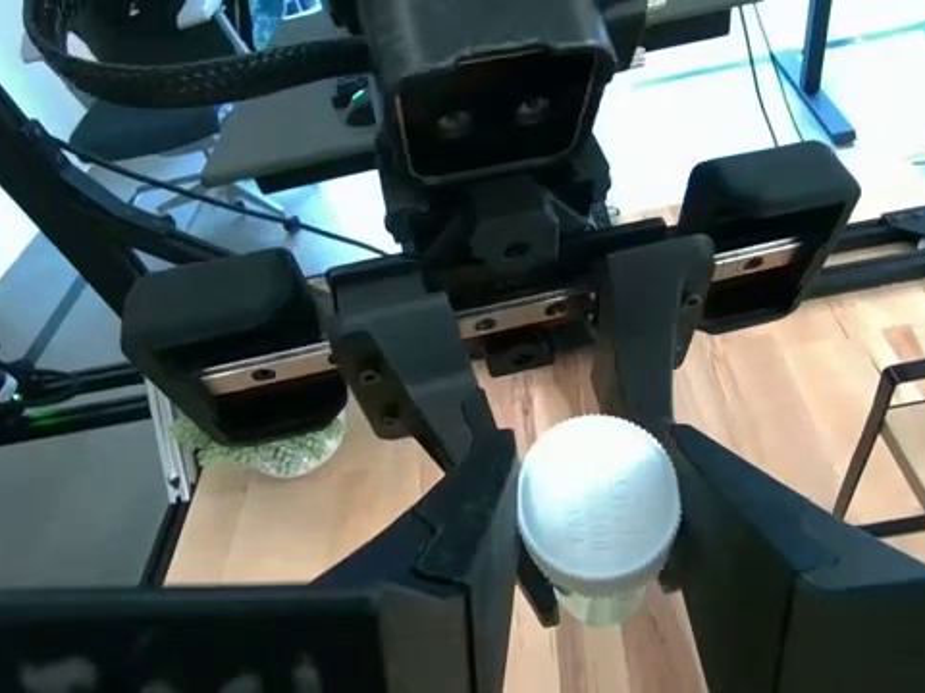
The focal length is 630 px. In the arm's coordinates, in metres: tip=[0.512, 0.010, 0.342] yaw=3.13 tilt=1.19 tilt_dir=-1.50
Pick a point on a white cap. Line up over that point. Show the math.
White cap: pixel (594, 505)
Going straight down, the gripper lands at: (594, 453)
Gap right in the picture ≈ 0.000 m
Gap up in the picture ≈ -0.014 m
Picture right, in the arm's axes = (cos(yaw), sin(yaw)) = (cos(3.13), sin(3.13)) = (-1.000, 0.012)
Picture up, in the arm's axes = (-sin(yaw), cos(yaw)) = (-0.012, -1.000)
Move = gap right × picture right + gap up × picture up = 0.000 × (-1.000, 0.012) + (-0.014) × (-0.012, -1.000) = (0.000, 0.014) m
Goal = tip + move = (0.512, 0.010) + (0.000, 0.014) = (0.512, 0.024) m
Distance to move = √(0.000² + 0.014²) = 0.014 m
Lined up before moving (within 0.02 m)? 0.014 < 0.02, so yes
